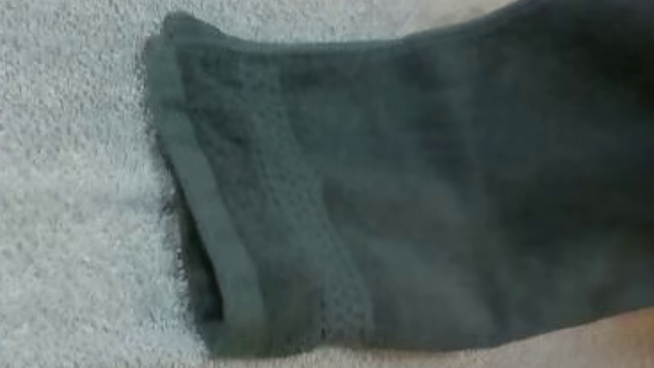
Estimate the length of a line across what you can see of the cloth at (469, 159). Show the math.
Physical span ≈ 13.2 cm
Endpoints: (452, 27), (493, 343)
Span in the image = √((493 - 452)² + (343 - 27)²) = 319 px
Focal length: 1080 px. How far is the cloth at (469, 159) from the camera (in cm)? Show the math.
Distance from the camera = focal length × physical span / span in the image = 1080 × 13.2 / 319 = 44.7 cm
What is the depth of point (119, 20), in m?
0.372
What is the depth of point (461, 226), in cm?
45.2
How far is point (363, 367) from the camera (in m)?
0.416
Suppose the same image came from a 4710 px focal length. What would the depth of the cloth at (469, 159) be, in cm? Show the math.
Distance from the camera = focal length × physical span / span in the image = 4710 × 13.2 / 319 = 194.9 cm
